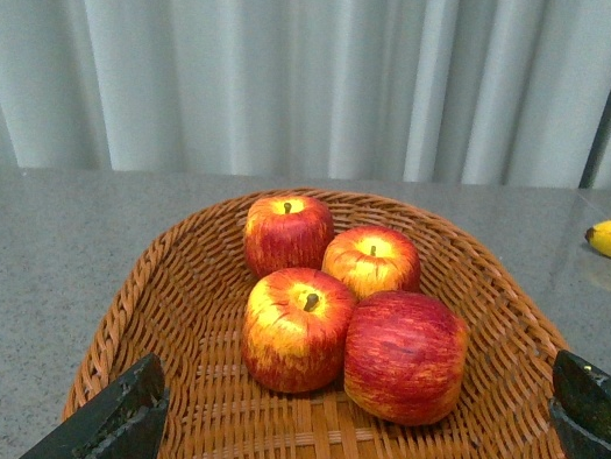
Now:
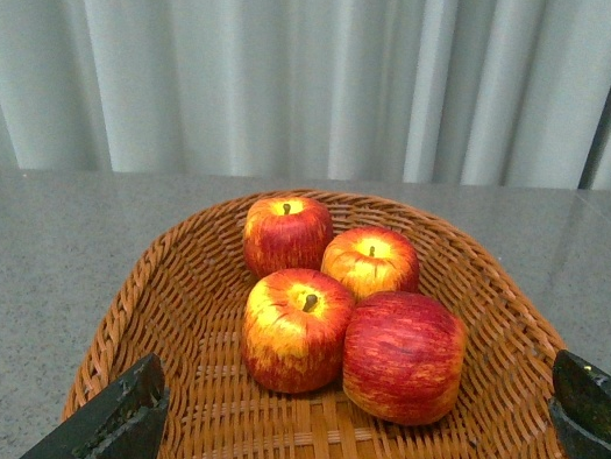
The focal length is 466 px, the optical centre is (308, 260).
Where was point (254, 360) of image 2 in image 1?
[254, 360]
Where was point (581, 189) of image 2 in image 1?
[582, 188]
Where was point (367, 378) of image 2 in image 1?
[368, 377]
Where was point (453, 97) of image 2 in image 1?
[454, 96]
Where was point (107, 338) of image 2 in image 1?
[107, 337]
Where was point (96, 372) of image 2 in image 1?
[95, 371]
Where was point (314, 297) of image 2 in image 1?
[315, 297]
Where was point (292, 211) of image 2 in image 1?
[293, 210]
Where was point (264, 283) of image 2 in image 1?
[265, 283]
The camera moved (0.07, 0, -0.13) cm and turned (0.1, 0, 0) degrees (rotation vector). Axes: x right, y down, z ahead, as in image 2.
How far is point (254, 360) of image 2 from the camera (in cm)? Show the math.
In image 1: (254, 360)
Lens distortion: small
Without the rotation = (254, 360) rotated by (-0.1, 0, 0) degrees = (254, 361)
Shift in y = 361 - 360 = 1 px, too small to triangulate
Depth by eye ~ 26.1 cm
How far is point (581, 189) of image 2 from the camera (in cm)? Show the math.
In image 1: (582, 188)
Lens distortion: small
Without the rotation = (582, 188) rotated by (-0.1, 0, 0) degrees = (582, 189)
Shift in x = 582 - 581 = 1 px, too small to triangulate
Depth by eye ~ 63.6 cm
